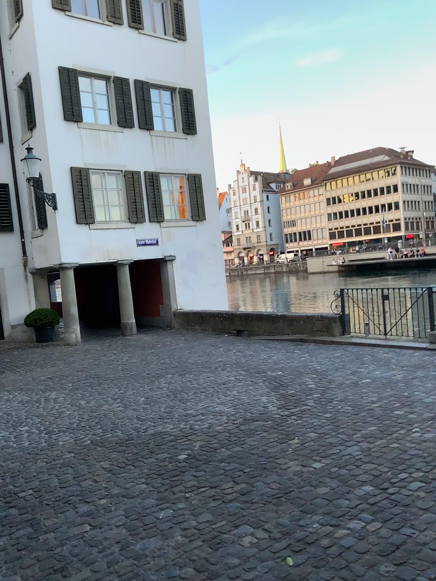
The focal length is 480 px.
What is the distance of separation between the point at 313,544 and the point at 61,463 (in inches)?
96.3

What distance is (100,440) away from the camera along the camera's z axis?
4.68 m

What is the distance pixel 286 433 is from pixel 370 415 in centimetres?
90

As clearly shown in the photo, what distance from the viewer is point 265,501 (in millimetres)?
3135

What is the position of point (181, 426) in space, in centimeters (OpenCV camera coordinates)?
(-36, 143, 485)

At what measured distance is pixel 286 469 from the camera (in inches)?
142

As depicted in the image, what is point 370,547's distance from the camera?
2.54 meters

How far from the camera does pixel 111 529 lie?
2.98 m

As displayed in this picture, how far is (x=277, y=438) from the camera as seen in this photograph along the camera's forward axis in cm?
431

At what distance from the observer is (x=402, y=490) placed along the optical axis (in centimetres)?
311

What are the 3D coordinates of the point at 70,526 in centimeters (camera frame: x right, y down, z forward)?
(-93, 154, 306)

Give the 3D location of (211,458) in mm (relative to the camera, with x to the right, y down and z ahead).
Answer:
(-48, 1434, 3965)

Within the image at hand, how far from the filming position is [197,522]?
2955mm

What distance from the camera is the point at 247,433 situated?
177 inches
